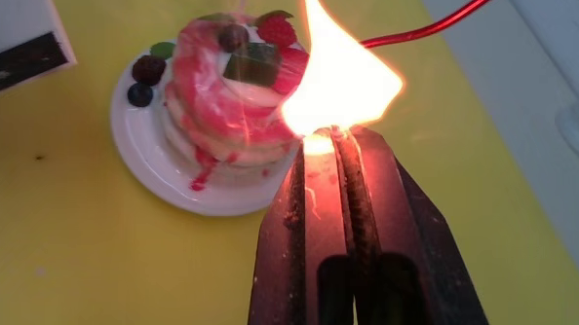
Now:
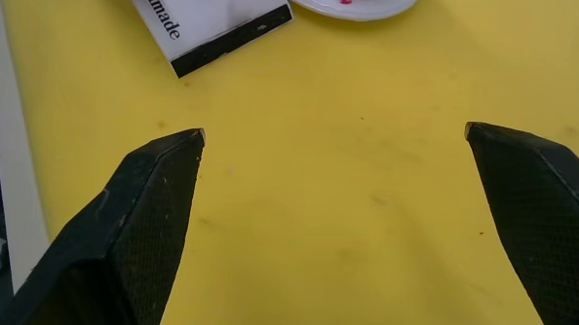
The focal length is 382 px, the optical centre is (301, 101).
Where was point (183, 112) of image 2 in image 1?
out of view
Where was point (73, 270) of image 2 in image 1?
on the gripper
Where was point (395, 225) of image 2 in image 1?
out of view
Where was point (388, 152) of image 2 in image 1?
out of view
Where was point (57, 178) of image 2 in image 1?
out of view
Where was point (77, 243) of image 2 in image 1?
on the gripper
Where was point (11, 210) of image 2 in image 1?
out of view
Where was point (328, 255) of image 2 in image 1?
out of view
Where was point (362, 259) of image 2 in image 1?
out of view
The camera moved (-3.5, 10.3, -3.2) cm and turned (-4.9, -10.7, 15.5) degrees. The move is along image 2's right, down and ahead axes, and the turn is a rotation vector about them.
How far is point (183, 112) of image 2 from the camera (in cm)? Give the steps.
Same point in image 1: out of view, so can't triangulate
Depth: about 21.1 cm
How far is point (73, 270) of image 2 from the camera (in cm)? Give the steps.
Same point in image 1: it moves with the camera, so can't triangulate
Depth: about 5.4 cm
